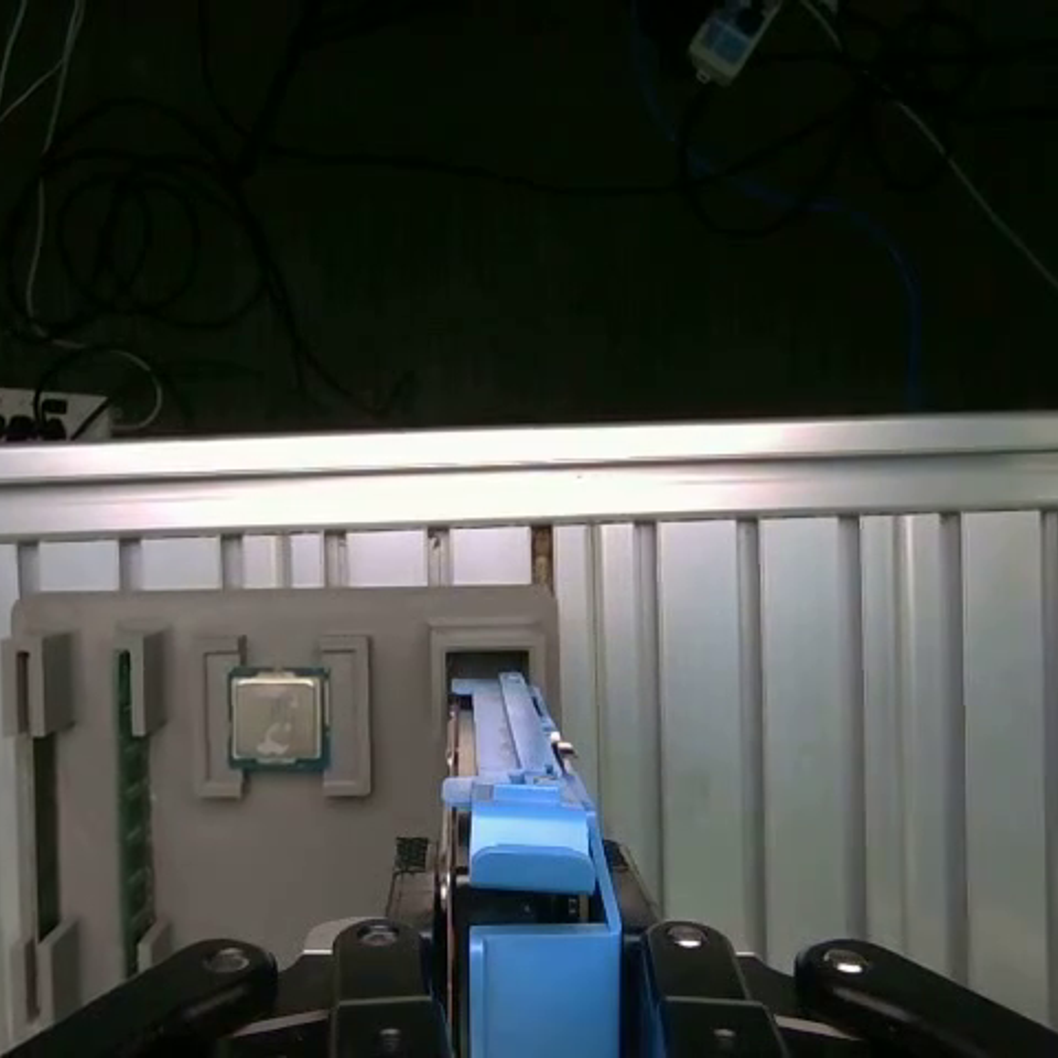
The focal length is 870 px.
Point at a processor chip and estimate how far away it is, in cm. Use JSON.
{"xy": [274, 704], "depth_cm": 31.7}
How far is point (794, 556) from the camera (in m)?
0.339
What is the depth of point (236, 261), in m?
1.176
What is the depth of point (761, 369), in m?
1.181
